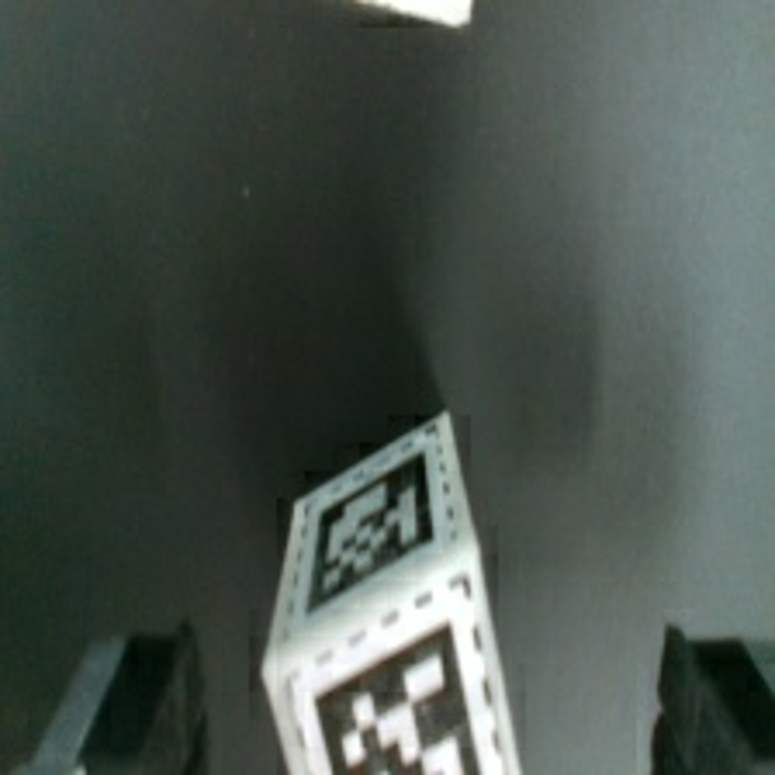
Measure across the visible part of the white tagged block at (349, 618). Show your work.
Physical size ≈ 3.1 cm
Opposite edges: (270, 634), (487, 593)
Size in the image = sqrt((487 - 270)^2 + (634 - 593)^2) = 221 px
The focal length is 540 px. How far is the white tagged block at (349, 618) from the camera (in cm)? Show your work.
Depth = focal length * physical size / size in the image = 540 * 3.1 / 221 = 7.6 cm
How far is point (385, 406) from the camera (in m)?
0.099
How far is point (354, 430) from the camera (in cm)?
10.0
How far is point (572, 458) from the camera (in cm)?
10.2
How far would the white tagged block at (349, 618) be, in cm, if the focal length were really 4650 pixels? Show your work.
Depth = focal length * physical size / size in the image = 4650 * 3.1 / 221 = 65.2 cm
